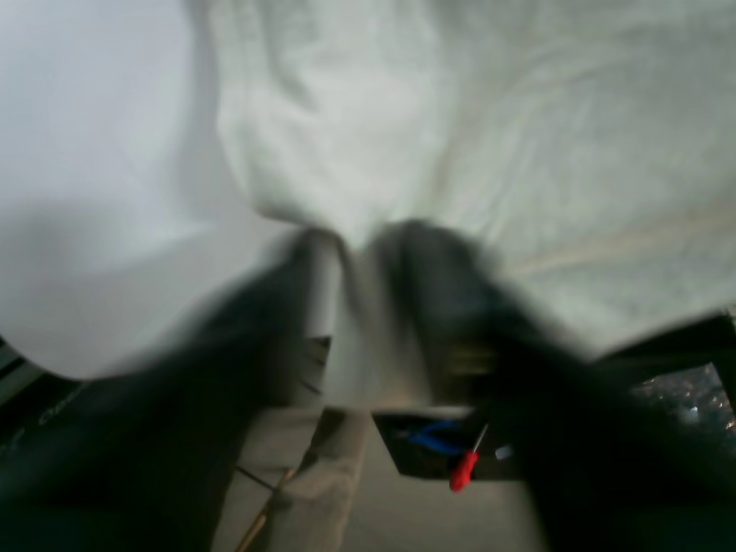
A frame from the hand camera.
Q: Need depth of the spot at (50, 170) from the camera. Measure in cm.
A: Close to 20.9 cm.
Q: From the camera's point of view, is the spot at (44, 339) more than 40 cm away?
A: No.
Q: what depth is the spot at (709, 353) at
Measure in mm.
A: Close to 442 mm.
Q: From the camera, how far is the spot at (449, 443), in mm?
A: I'd estimate 621 mm.
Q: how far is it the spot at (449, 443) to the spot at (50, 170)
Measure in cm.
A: ~58.4 cm
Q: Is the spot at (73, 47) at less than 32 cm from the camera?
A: Yes.
